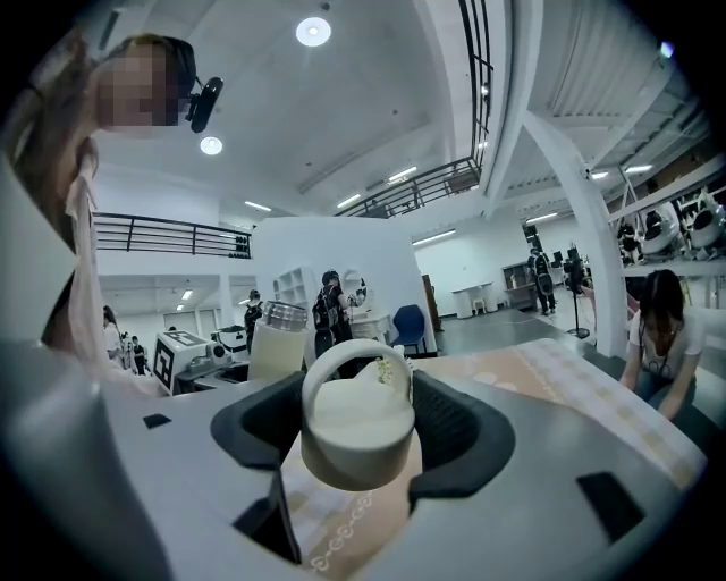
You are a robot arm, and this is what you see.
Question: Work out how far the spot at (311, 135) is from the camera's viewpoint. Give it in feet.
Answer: 12.9

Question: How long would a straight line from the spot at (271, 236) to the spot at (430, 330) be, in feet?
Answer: 12.9

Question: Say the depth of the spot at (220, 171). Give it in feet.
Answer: 11.9

